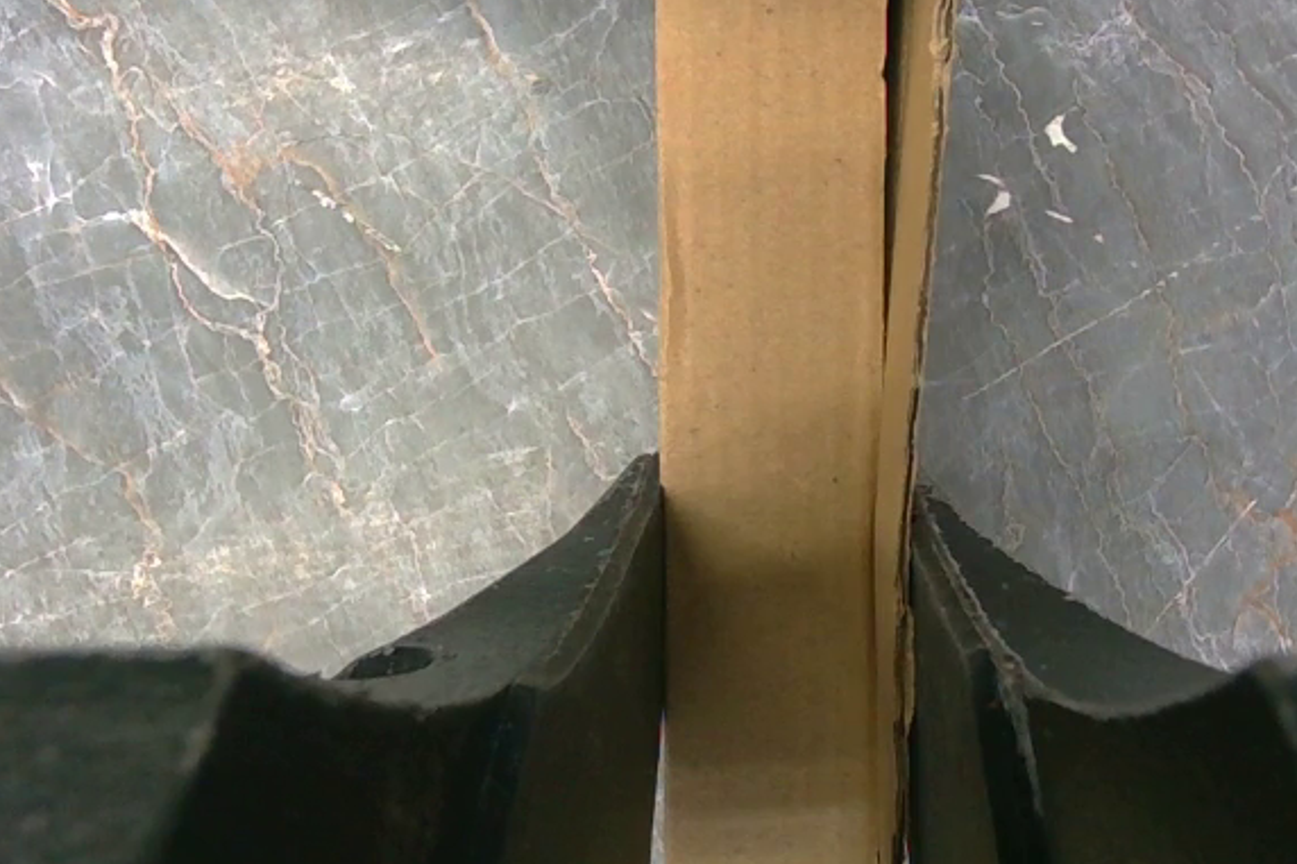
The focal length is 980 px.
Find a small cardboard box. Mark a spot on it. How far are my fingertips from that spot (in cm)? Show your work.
Where the fingertips would meet: pixel (778, 476), depth ≈ 15.0 cm
Small cardboard box: pixel (803, 21), depth ≈ 12.7 cm
Ahead = object depth - fingertip depth = 12.7 - 15.0 = -2.3 cm
Right of the fingertips ≈ 0.4 cm
Down from the fingertips ≈ -6.1 cm
Distance = sqrt(ahead^2 + right^2 + down^2) = sqrt((-2.3)^2 + 0.4^2 + (-6.1)^2) = 6.5 cm
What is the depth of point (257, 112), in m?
0.246
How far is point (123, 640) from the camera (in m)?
0.253
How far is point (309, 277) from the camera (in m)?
0.251
